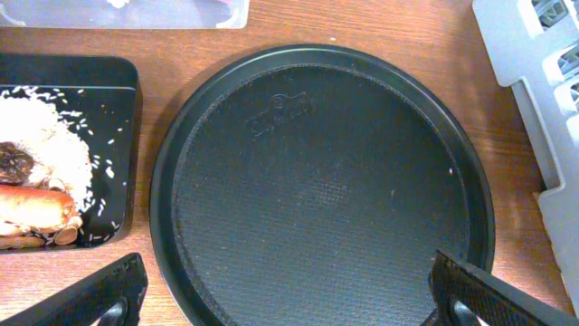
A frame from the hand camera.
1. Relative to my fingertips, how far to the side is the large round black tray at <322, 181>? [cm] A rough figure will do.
Right 4 centimetres
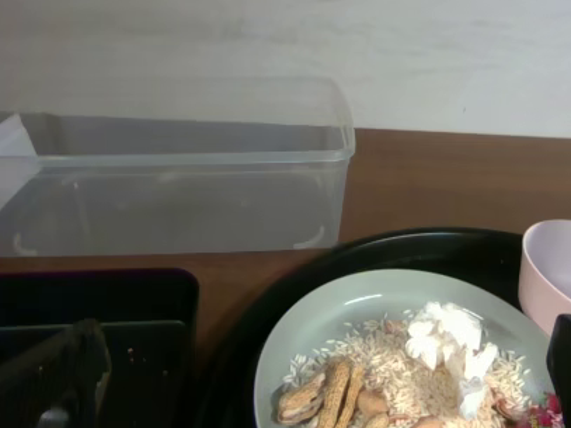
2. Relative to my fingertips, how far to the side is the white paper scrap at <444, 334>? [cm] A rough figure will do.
Right 7 centimetres
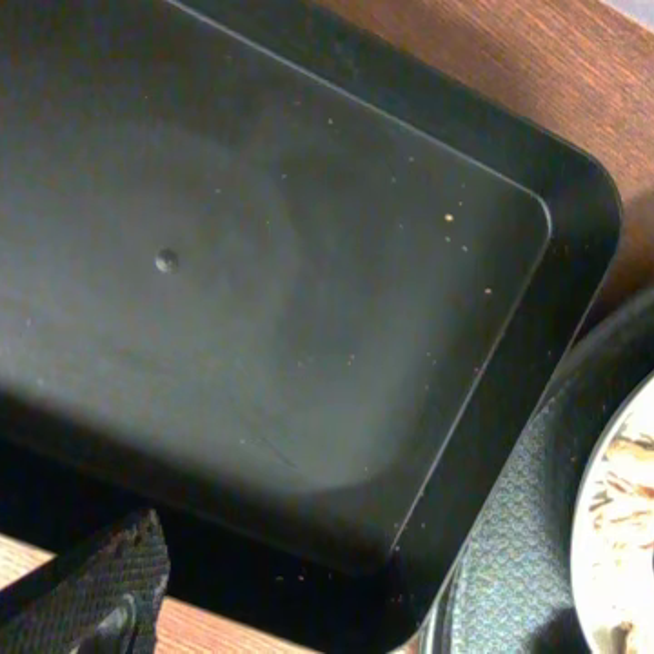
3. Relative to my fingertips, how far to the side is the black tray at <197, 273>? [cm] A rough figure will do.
Left 8 centimetres
